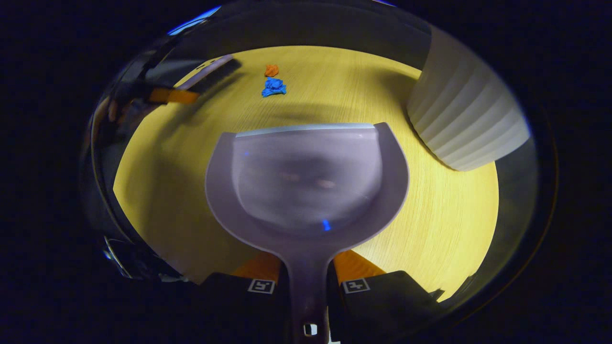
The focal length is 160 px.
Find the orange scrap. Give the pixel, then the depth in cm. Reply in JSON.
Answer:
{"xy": [271, 70], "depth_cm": 23.2}

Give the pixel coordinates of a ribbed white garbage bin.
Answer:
[464, 120]

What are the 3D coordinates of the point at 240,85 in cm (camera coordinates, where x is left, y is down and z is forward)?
(13.4, -20.8, 23.8)

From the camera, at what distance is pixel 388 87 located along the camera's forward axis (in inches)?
8.80

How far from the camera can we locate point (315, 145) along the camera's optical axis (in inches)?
6.37

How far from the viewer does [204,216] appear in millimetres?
158

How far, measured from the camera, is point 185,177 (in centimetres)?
17.7

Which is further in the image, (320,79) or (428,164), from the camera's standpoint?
(320,79)

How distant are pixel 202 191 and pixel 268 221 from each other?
0.107 m

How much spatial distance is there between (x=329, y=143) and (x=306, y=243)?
117mm

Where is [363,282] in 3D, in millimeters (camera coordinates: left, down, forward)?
(-31, 68, 61)

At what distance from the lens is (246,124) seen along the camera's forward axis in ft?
0.653

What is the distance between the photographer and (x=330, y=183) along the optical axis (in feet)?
0.503

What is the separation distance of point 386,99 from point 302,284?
304 millimetres

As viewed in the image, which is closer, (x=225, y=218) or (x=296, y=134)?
(x=225, y=218)

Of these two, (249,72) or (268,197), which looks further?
(249,72)

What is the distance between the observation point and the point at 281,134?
163mm

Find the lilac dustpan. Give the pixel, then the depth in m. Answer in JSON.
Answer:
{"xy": [306, 181], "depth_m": 0.156}

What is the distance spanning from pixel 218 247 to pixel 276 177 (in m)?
0.125

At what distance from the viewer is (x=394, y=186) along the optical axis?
12.9 cm

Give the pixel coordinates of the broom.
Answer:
[210, 74]
